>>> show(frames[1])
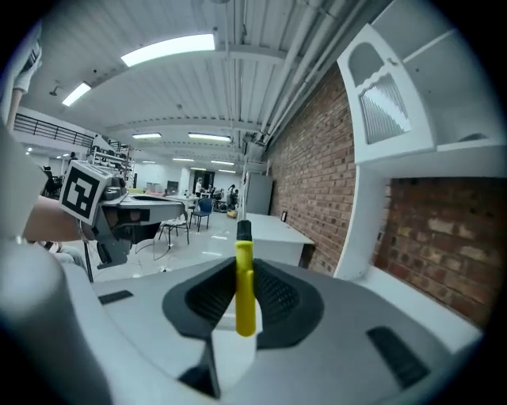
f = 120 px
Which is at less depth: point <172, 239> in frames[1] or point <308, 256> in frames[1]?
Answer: Point <308, 256> in frames[1]
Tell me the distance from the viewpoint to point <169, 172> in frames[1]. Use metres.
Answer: 4.37 m
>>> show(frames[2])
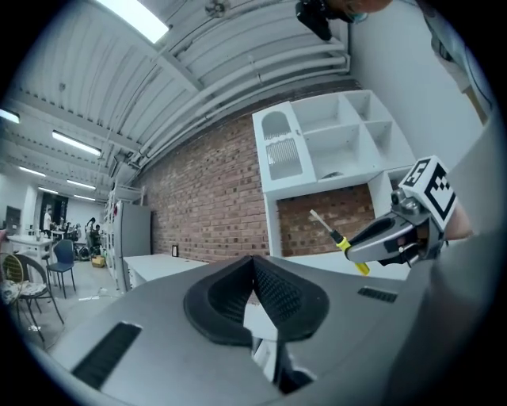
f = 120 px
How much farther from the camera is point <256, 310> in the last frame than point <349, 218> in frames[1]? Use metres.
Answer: 0.16 m
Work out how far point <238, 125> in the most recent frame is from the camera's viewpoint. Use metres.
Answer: 1.32 m
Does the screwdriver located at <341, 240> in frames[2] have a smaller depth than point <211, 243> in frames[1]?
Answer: Yes
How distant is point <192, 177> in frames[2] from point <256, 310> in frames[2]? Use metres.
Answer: 1.66 m
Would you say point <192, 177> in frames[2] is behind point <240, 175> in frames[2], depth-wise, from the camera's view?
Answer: Yes
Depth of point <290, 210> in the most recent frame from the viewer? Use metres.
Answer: 0.92 m
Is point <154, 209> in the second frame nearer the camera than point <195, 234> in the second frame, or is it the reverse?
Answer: Point <195, 234> in the second frame
